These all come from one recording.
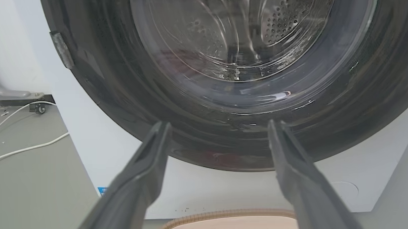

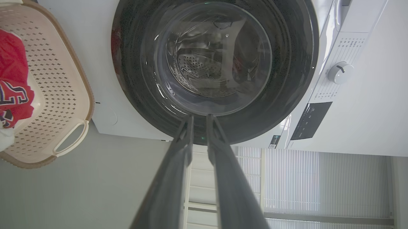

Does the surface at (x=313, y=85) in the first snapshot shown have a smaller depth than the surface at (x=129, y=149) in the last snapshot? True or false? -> True.
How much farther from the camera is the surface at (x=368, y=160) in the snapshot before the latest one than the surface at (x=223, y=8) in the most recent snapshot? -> 0.086 meters.
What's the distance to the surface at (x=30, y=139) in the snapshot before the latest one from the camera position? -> 0.954 meters.
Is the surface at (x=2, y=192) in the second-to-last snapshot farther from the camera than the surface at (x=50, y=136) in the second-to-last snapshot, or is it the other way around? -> The surface at (x=50, y=136) in the second-to-last snapshot.
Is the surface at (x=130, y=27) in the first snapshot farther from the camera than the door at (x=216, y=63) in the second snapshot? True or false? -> False.
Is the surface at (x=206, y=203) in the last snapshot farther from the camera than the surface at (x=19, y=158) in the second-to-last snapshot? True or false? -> True.
